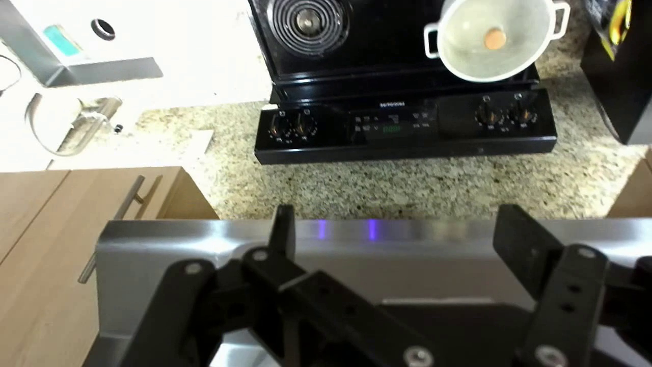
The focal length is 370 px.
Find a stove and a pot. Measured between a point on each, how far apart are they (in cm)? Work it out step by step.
Stove: pixel (402, 128), depth ≈ 95.7 cm
Pot: pixel (474, 56), depth ≈ 91.1 cm
Difference across the image ≈ 23.5 cm
Depth difference = 95.7 - 91.1 = 4.6 cm
Straight-line distance = √(difference across the image² + depth difference²) = √(23.5² + 4.6²) = 23.9 cm
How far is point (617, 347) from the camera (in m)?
0.375
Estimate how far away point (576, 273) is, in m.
0.104
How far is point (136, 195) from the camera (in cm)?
64.3
